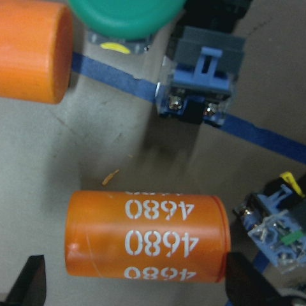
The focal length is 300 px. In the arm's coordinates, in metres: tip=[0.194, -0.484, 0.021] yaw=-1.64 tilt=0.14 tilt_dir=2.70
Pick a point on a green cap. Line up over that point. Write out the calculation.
Green cap: pixel (124, 15)
Spot straight below the gripper: (133, 260)
Error right in the picture ~ -0.004 m
Error up in the picture ~ 0.112 m
Picture right, in the arm's axes = (cos(yaw), sin(yaw)) = (cos(-1.64), sin(-1.64)) = (-0.069, -0.998)
Picture up, in the arm's axes = (-sin(yaw), cos(yaw)) = (0.998, -0.069)
Move = error right * picture right + error up * picture up = -0.004 * (-0.069, -0.998) + 0.112 * (0.998, -0.069) = (0.112, -0.004) m
Target = tip + move = (0.194, -0.484) + (0.112, -0.004) = (0.306, -0.488) m
Length of the move = sqrt(0.112**2 + (-0.004)**2) = 0.112 m
Lined up already (within 0.02 m)? 0.112 >= 0.02, so no
